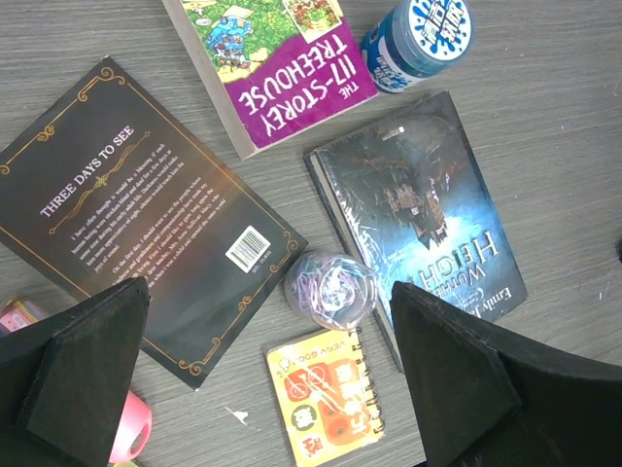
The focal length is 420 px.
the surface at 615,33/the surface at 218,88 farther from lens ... the surface at 615,33
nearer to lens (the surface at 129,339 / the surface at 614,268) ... the surface at 129,339
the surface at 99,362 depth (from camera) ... 103 millimeters
